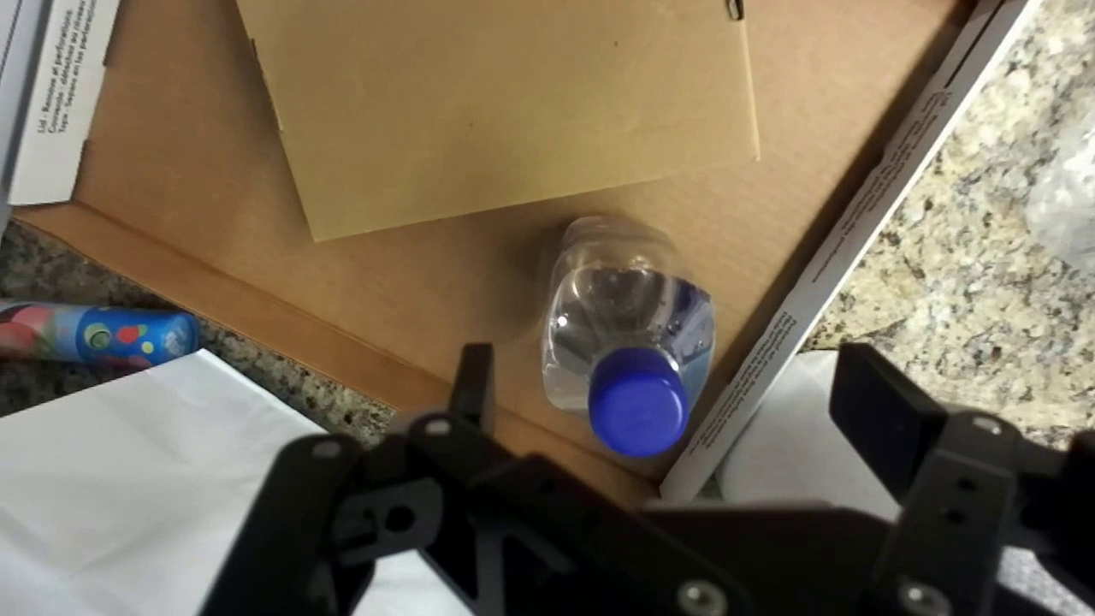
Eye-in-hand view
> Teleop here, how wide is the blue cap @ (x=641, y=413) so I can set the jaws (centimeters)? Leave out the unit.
3.0
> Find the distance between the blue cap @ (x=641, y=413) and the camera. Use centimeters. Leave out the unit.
18.6
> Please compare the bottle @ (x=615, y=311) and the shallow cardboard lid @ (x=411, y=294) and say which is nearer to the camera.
bottle
